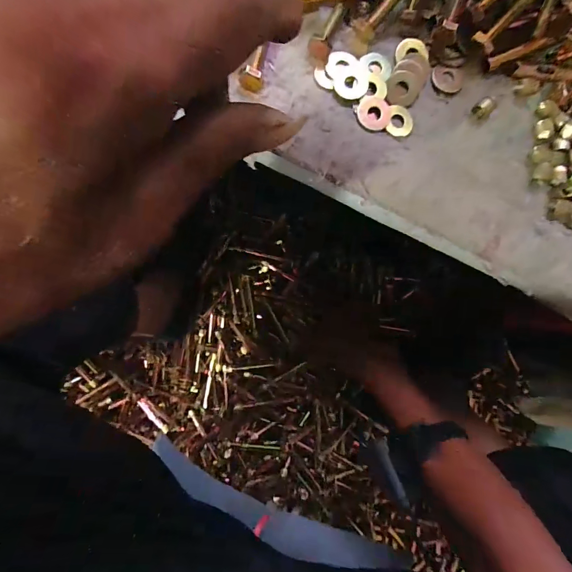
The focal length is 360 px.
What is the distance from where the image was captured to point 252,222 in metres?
0.62

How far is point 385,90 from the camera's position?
0.854 feet

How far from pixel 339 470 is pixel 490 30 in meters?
0.57

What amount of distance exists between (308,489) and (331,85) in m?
0.60

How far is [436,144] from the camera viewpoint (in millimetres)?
263

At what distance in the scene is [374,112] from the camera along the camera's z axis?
0.26 metres

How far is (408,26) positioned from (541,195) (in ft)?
0.53

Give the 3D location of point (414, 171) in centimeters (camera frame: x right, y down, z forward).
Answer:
(9.0, -8.1, 25.3)

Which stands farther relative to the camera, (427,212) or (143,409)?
(143,409)

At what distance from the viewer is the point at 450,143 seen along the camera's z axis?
26.6 cm

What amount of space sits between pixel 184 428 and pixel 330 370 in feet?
0.94

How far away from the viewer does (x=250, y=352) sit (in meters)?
0.60

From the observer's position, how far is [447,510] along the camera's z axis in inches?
13.28

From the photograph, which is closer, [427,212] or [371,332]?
[427,212]

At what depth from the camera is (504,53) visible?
26.5 centimetres

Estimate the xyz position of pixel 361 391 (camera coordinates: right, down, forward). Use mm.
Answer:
(129, 181, 615)

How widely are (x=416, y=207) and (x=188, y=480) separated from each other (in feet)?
1.31

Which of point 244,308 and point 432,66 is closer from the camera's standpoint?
point 432,66

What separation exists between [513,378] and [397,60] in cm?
73.3

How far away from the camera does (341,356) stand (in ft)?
2.00

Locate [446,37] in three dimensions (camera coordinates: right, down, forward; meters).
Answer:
(0.119, -0.185, 0.266)
